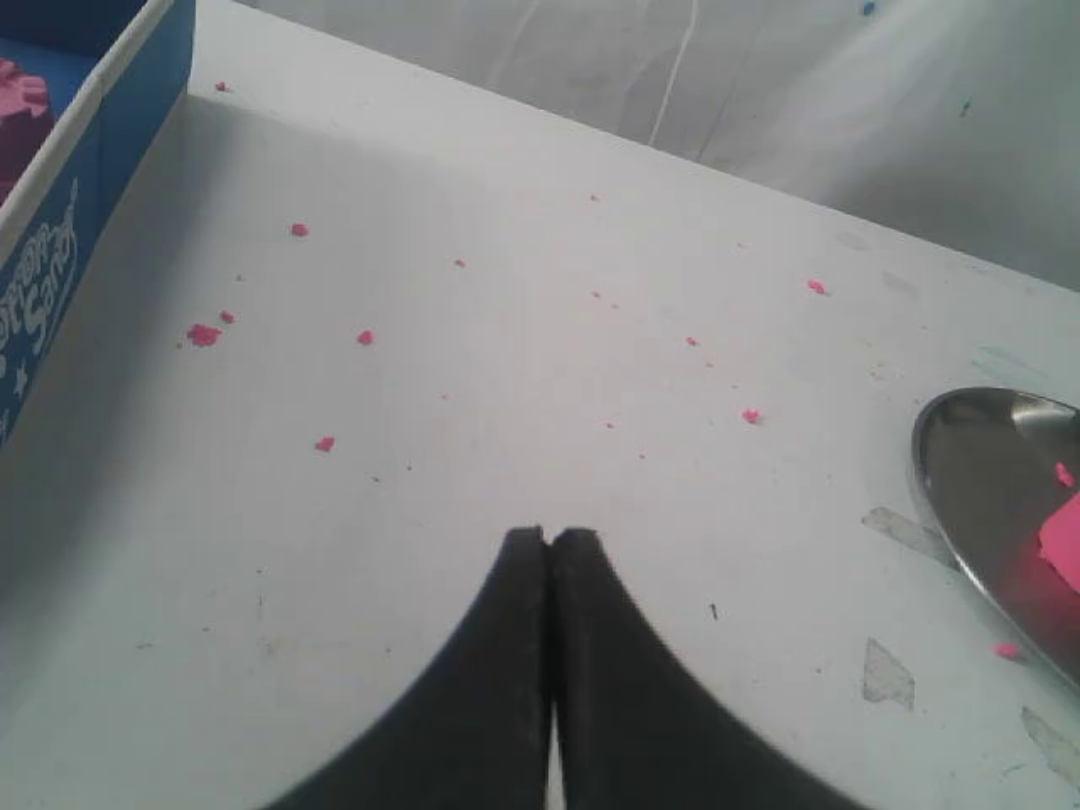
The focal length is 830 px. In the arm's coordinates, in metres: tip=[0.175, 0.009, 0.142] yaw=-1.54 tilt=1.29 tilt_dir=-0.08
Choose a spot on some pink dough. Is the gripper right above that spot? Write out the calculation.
Pink dough: at (27, 125)
Spot straight below the gripper: below the image
Gap right in the image ≈ -0.205 m
Gap up in the image ≈ 0.302 m
Image right, in the arm's axes = (cos(yaw), sin(yaw)) = (cos(-1.54), sin(-1.54)) = (0.031, -1.000)
Image up, in the arm's axes = (-sin(yaw), cos(yaw)) = (1.000, 0.031)
Move = gap right × image right + gap up × image up = -0.205 × (0.031, -1.000) + 0.302 × (1.000, 0.031) = (0.296, 0.214) m
New position = tip + move = (0.175, 0.009) + (0.296, 0.214) = (0.471, 0.223) m
Distance to move = √(0.296² + 0.214²) = 0.365 m
Lined up (within 0.02 m)? 0.365 ≥ 0.02, so no
